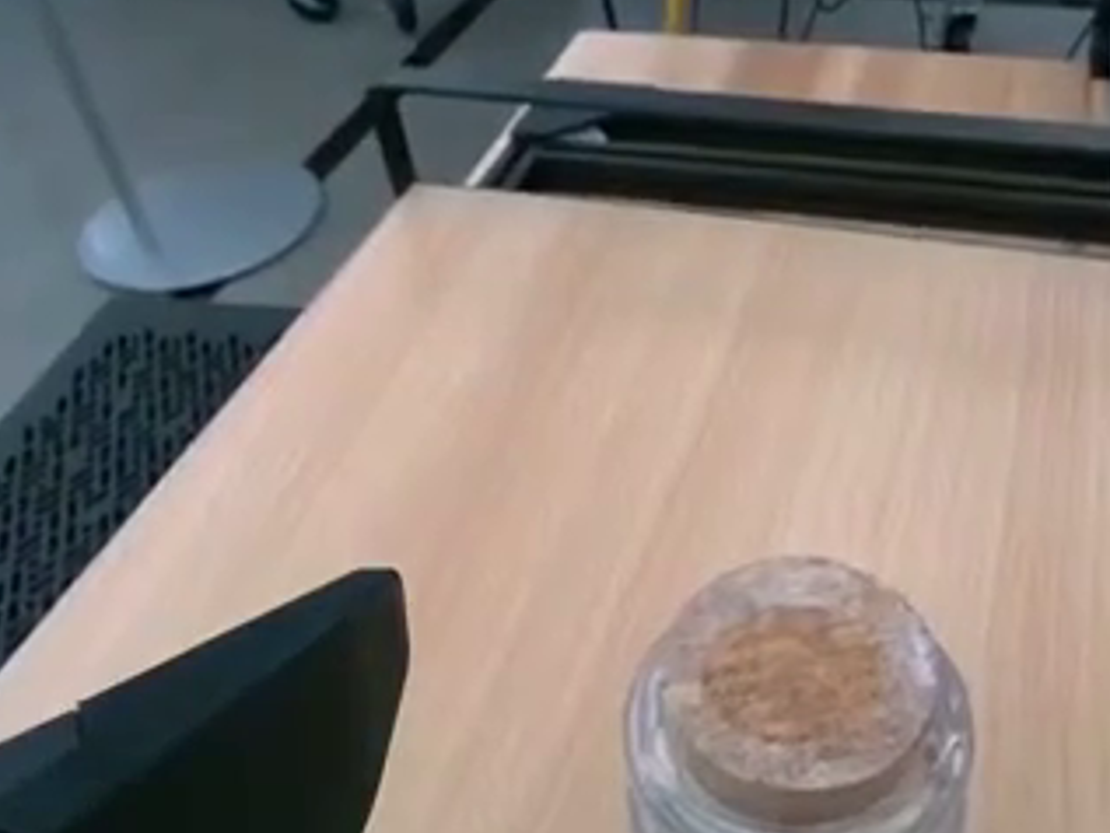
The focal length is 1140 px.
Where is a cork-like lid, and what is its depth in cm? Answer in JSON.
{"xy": [803, 673], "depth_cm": 12.0}
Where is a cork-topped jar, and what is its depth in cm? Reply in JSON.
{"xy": [803, 750], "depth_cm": 11.4}
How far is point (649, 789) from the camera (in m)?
0.124
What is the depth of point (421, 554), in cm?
21.3
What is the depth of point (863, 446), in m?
0.228
